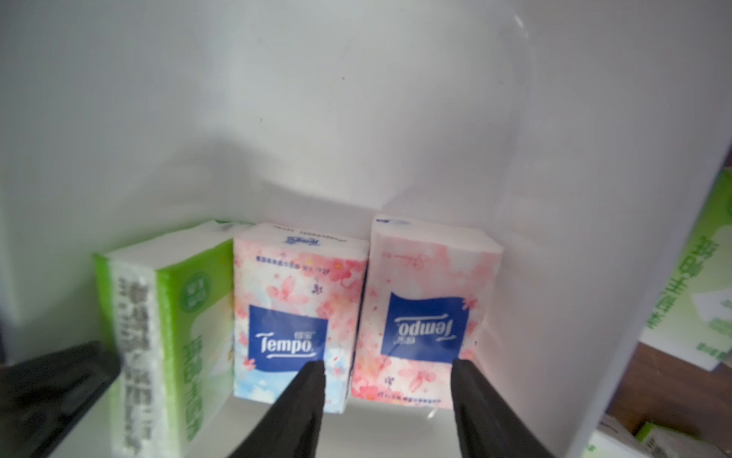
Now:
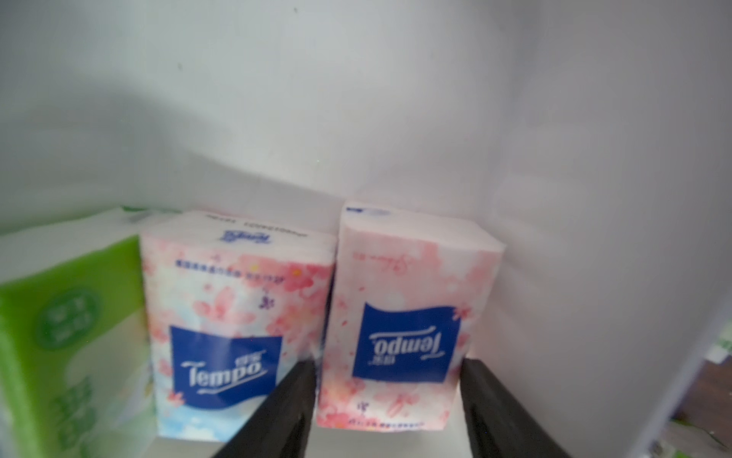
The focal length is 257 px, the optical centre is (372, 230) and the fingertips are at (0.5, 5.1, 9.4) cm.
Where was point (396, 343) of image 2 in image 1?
[415, 326]
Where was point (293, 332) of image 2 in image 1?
[336, 317]
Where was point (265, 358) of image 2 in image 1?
[314, 338]
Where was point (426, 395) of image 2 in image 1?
[441, 375]
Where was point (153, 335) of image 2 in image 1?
[237, 313]
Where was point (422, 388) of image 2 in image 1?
[438, 368]
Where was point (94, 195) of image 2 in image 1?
[197, 210]
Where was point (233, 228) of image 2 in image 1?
[293, 235]
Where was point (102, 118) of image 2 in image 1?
[207, 157]
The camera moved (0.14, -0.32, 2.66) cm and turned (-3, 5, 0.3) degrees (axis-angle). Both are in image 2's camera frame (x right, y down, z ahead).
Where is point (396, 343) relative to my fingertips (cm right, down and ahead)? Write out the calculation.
Same point in image 1: (415, 326)
Lens distortion: small
Without the rotation = (415, 326) rotated by (3, -5, -0.3) degrees = (392, 310)
Disparity in y = 310 − 343 = -33 px
Pixels from centre = 310 − 230 = 80 px
Depth = (focal length × move down − pixels from centre × move ahead) / disparity = (257 × (-0.32) − 80 × 2.66) / (-33) = (-82.24 − 212.8) / (-33) = -295.04 / (-33) = 8.9 cm
Right of the camera ≈ 0.8 cm
Down from the camera ≈ 3.7 cm
Offset = (right, down, depth) − fingertips = (0.8, 3.7, 8.9) − (0.5, 5.1, 9.4) = (0.3, -1.4, -0.5) cm
Between the fingers? maybe
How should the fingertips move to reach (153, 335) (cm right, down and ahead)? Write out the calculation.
Same point in image 1: (237, 313)
Lens distortion: small
Without the rotation = (237, 313) rotated by (3, -5, -0.3) degrees = (210, 303)
Disparity in x = 210 − 153 = 57 px
Pixels from centre = 210 − 372 = -162 px
Depth = (focal length × move right − pixels from centre × move ahead) / disparity = (257 × 0.14 − (-162) × 2.66) / 57 = (35.98 − (-430.92)) / 57 = 466.9 / 57 = 8.2 cm
Right of the camera ≈ -7.0 cm
Down from the camera ≈ 3.1 cm
Offset = (right, down, depth) − fingertips = (-7.0, 3.1, 8.2) − (0.5, 5.1, 9.4) = (-7.5, -2.0, -1.2) cm
Between the fingers? no
